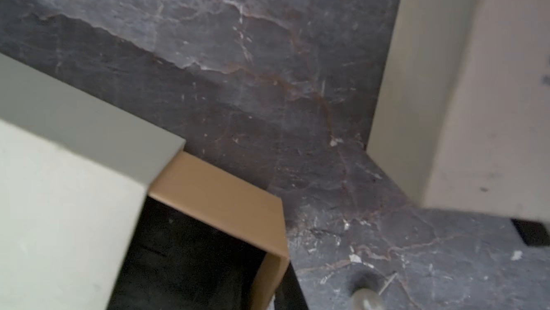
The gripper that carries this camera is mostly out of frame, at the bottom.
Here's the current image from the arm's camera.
**Question:** In the gripper's frame of reference, is the box seen at 514,118 up or down from the jaws' axis, and how much? Use cm. Roughly is fine.
**Answer:** up by 6 cm

**Question:** Which direction, left or right, aligns the end effector with the box seen at 514,118?
**Answer:** right

**Question:** Work out how far the box seen at 514,118 is from the camera's viewpoint. Use cm. Roughly is fine.
**Answer:** about 6 cm

